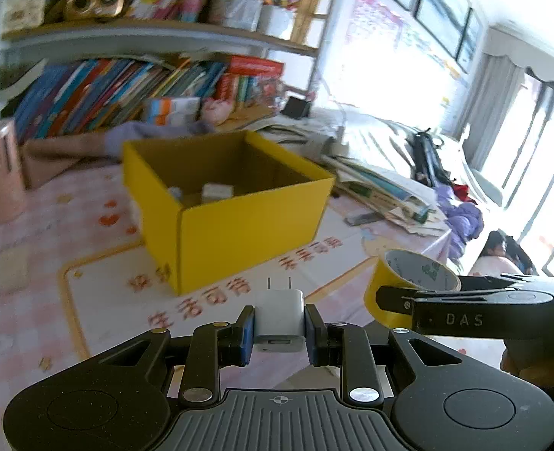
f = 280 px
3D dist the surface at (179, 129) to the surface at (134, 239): 403 mm
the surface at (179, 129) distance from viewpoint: 666 mm
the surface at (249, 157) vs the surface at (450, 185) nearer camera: The surface at (249, 157)
